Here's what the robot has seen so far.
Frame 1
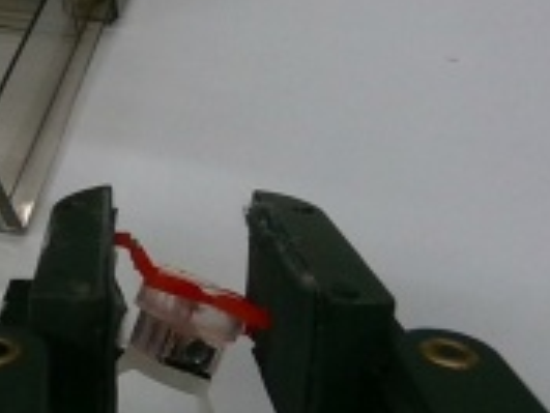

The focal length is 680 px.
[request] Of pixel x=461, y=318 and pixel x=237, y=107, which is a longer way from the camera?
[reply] pixel x=237, y=107
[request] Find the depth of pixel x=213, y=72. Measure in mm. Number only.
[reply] 189
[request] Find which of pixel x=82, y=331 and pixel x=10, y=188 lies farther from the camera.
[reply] pixel x=10, y=188
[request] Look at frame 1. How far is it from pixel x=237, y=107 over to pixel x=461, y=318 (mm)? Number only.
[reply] 75
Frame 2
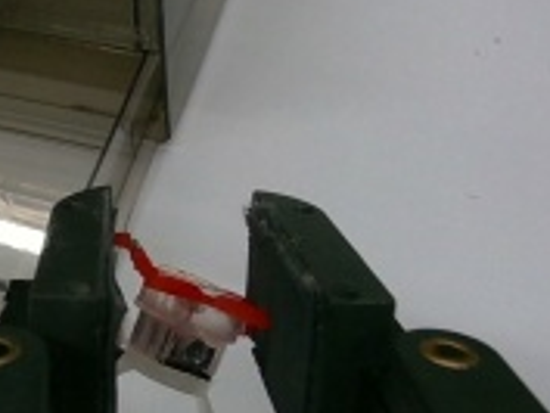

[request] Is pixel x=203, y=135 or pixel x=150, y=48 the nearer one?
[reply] pixel x=150, y=48
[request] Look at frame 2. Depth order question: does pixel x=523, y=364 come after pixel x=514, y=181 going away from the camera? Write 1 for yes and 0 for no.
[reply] 0
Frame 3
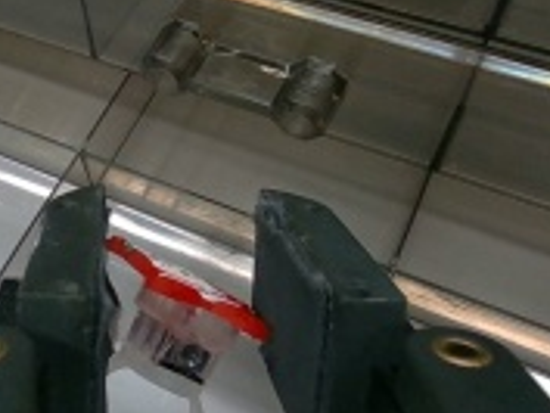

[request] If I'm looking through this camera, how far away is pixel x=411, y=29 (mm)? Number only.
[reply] 103
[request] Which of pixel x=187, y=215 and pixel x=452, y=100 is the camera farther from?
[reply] pixel x=187, y=215
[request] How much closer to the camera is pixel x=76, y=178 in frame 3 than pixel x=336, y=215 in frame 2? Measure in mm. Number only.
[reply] 47
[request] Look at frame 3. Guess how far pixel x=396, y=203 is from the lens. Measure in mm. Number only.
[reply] 166
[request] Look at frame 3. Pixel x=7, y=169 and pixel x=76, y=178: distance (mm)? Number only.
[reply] 19
